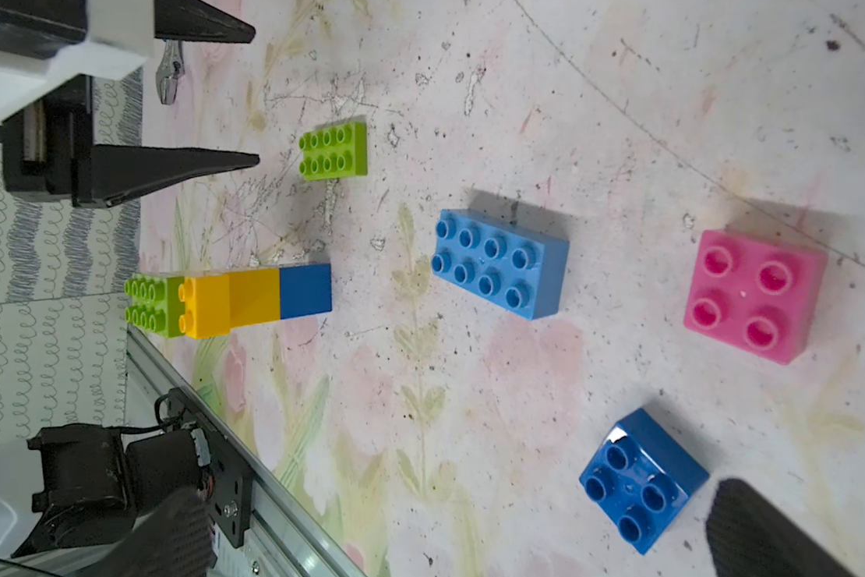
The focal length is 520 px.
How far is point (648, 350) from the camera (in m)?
0.205
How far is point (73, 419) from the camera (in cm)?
72.3
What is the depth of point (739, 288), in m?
0.164
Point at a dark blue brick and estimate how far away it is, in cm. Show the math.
Position in the image: (641, 479)
Edges: (606, 514), (675, 442)
Size in the image = sqrt((675 - 606)^2 + (514 - 442)^2) = 100 px
Physical size ≈ 3.7 cm
Depth = focal length * physical size / size in the image = 520 * 3.7 / 100 = 19.2 cm
